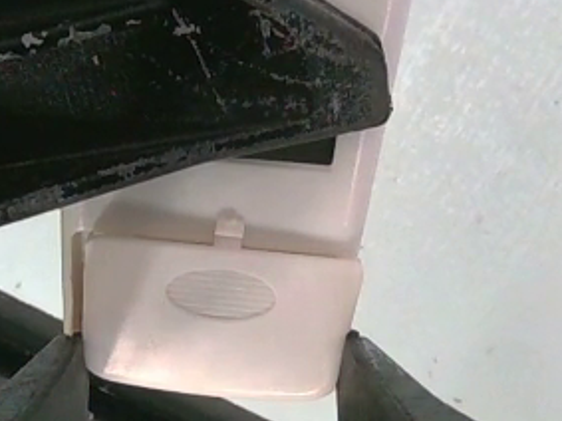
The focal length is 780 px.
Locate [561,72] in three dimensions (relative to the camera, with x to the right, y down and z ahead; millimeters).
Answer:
(106, -52, 309)

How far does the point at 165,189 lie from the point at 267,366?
3.9 cm

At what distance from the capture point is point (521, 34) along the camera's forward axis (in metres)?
0.304

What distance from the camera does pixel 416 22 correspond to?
30.4cm

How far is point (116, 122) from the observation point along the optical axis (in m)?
0.113

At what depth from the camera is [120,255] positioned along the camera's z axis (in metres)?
0.133

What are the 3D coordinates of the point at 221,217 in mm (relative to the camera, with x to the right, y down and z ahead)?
(-10, 1, 130)

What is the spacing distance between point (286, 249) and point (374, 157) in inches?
0.83

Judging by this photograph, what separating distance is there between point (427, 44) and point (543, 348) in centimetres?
14.7

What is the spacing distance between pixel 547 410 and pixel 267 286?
0.905 ft

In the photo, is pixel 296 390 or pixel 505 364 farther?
pixel 505 364

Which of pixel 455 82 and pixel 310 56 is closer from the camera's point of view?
pixel 310 56

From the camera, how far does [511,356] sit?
0.356 meters

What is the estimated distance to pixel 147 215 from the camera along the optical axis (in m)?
0.131

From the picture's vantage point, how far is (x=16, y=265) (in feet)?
1.132

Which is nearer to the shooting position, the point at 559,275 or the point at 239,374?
the point at 239,374

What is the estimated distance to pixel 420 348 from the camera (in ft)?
1.168

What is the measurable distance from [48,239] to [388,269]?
0.494 feet

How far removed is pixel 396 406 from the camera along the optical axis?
10.4 cm

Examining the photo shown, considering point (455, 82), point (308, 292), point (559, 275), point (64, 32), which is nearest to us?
point (64, 32)

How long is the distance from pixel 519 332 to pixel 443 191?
7.7 cm

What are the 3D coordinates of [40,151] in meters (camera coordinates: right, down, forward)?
(-0.036, -0.009, 0.114)

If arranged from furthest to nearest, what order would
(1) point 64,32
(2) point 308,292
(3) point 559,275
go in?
(3) point 559,275, (2) point 308,292, (1) point 64,32
